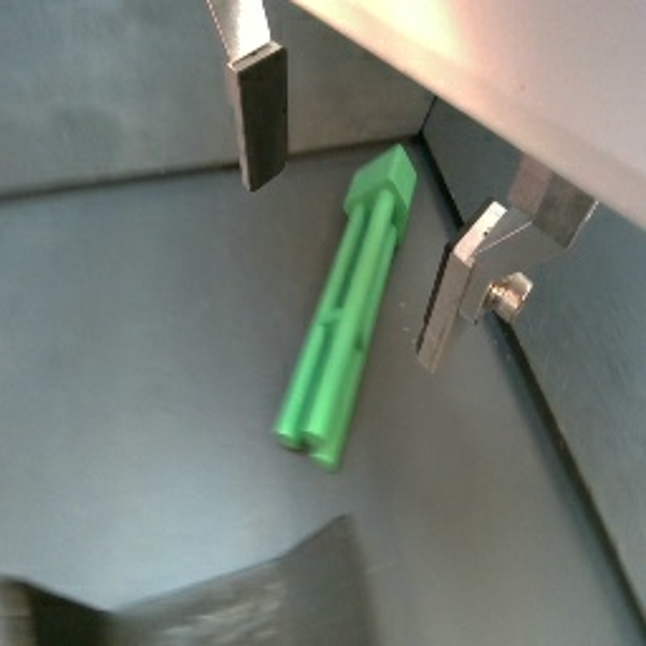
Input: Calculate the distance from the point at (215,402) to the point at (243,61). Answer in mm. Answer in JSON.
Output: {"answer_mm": 127}
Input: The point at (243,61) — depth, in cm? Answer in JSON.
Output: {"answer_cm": 14.0}
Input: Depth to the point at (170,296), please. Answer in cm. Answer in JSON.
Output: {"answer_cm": 24.0}
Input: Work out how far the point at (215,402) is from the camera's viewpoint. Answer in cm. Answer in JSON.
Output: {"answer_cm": 21.1}
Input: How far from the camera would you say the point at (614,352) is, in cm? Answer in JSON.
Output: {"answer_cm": 19.2}
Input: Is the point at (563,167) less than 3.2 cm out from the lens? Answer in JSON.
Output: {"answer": false}
